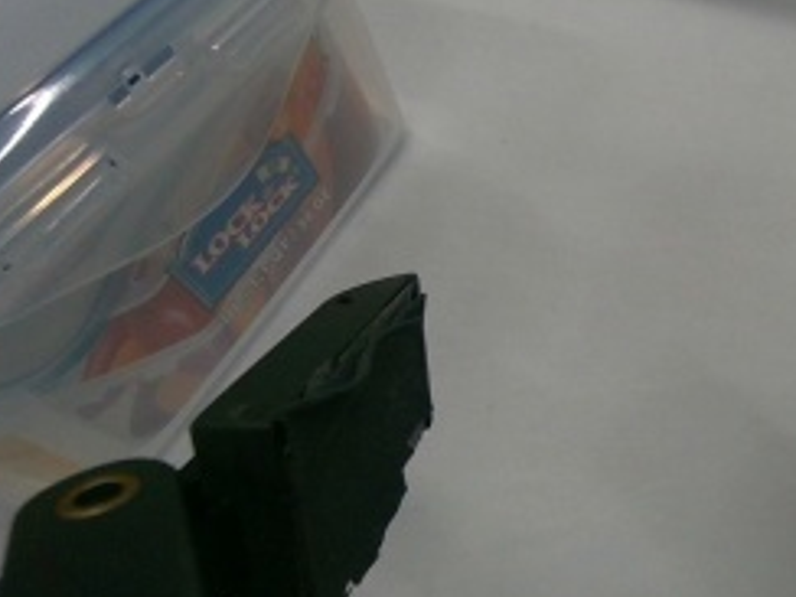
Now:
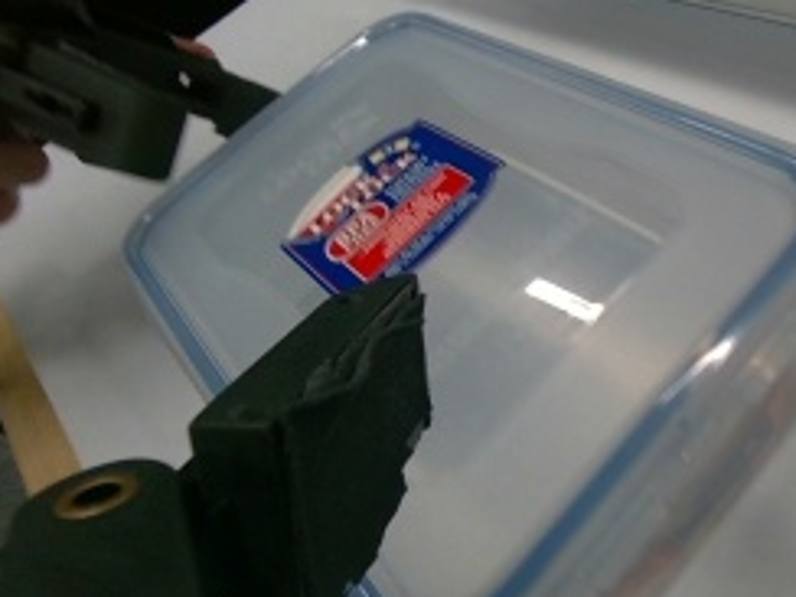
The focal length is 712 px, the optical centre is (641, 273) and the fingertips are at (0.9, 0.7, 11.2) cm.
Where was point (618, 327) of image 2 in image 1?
[31, 0]
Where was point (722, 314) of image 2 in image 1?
out of view
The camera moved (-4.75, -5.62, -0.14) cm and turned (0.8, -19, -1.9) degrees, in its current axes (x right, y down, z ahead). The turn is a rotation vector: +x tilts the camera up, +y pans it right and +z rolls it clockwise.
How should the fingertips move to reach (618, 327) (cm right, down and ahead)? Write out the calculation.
In image 1: (31, 0)
Lens distortion: small
Without the rotation = (31, 0) rotated by (-0.8, 19, 1.9) degrees = (368, 47)
Disparity in y = 47 - 327 = -280 px
Pixels from centre = 47 - 273 = -226 px
Depth = (focal length * move down - pixels from centre * move ahead) / disparity = (712 * (-5.62) - (-226) * (-0.14)) / (-280) = (-4001.44 - 31.64) / (-280) = -4033.08 / (-280) = 14.4 cm
Right of the camera = (x - centre x) * depth / focal length = (618 - 641) * 14.4 / 712 = -0.5 cm
Down from the camera = (y - centre y) * depth / focal length = (327 - 273) * 14.4 / 712 = 1.1 cm
From the fingertips = (right, down, depth) - fingertips = (-0.5, 1.1, 14.4) - (0.9, 0.7, 11.2) = (-1.4, 0.4, 3.2) cm
Between the fingers? no
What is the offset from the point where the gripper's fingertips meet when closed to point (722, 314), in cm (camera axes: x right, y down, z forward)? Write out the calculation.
In image 1: out of view, so can't triangulate
Depth by eye: about 13.5 cm
Right of the camera = (x - centre x) * depth / focal length = (722 - 641) * 13.5 / 712 = 1.5 cm
Down from the camera = (y - centre y) * depth / focal length = (314 - 273) * 13.5 / 712 = 0.8 cm
From the fingertips = (right, down, depth) - fingertips = (1.5, 0.8, 13.5) - (0.9, 0.7, 11.2) = (0.6, 0.1, 2.3) cm
Between the fingers? no
